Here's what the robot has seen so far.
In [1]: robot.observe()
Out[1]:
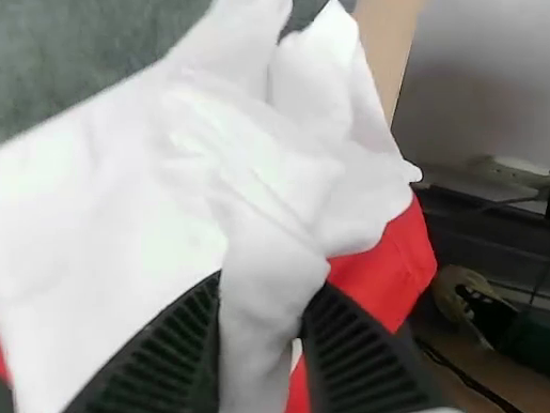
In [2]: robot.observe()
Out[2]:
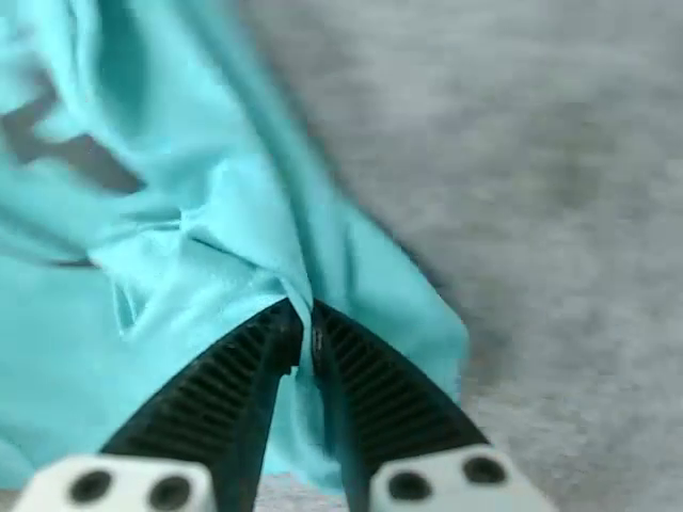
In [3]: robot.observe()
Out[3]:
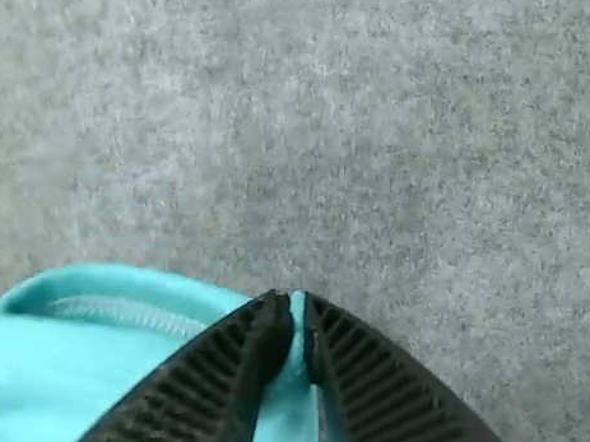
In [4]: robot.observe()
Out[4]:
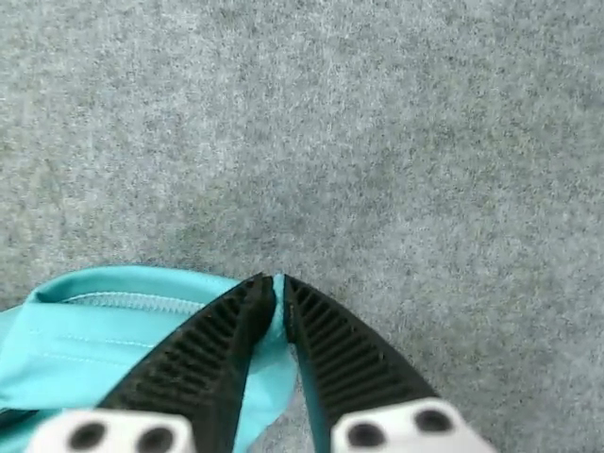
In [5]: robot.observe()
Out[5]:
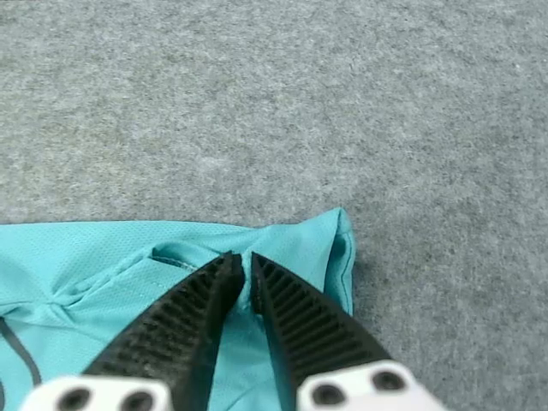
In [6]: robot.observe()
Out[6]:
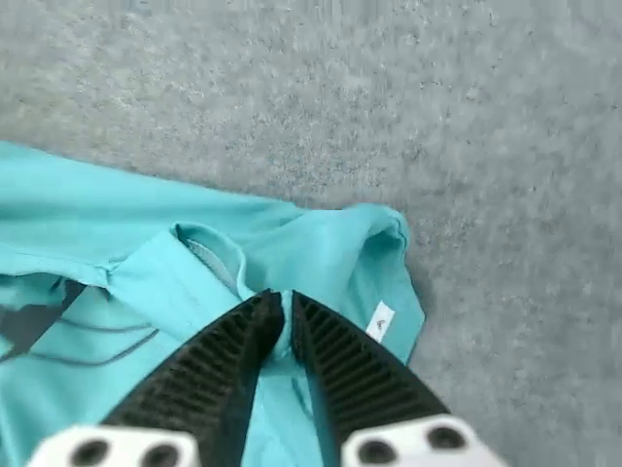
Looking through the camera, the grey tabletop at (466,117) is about 25.6 cm away.
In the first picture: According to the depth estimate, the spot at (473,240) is 96.8 cm from the camera.
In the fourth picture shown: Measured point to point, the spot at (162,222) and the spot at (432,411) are 16.0 cm apart.
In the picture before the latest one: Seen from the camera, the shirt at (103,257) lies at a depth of 16.2 cm.
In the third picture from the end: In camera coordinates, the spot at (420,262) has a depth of 21.2 cm.
